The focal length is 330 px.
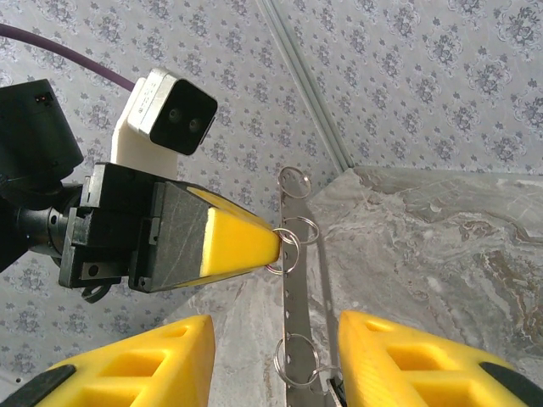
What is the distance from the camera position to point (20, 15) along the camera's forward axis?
58.7 cm

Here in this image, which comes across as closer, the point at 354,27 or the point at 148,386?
the point at 148,386

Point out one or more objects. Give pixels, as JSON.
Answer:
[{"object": "keyring", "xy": [298, 252]}]

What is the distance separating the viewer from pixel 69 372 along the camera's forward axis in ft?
0.206

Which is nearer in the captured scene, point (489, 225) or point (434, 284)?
point (434, 284)

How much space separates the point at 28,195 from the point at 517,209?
59.4 cm

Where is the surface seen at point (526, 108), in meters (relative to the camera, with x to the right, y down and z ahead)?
(0.394, -0.148, 0.509)

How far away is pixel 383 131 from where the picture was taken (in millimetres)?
781

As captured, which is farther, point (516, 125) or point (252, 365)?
point (516, 125)

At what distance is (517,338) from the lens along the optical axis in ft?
1.134

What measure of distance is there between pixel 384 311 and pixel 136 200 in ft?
1.280

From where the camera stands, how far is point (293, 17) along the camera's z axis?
785 millimetres

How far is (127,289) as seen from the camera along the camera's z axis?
734mm

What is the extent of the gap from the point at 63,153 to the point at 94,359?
0.194 metres

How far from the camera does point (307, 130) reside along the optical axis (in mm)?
905

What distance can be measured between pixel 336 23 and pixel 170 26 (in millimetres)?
355

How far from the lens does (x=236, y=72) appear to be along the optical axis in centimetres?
78.9

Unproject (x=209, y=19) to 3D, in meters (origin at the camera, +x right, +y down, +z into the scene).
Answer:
(-0.142, -0.417, 0.744)
